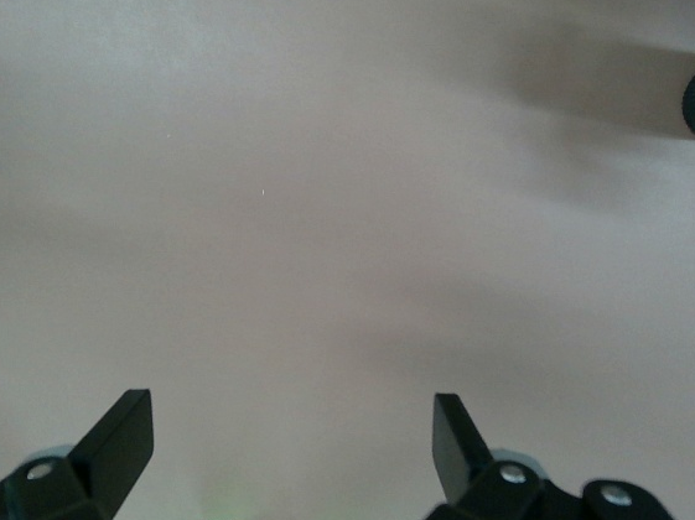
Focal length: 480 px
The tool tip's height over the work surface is 43.3 cm.
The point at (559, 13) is 0.0 cm above the work surface.
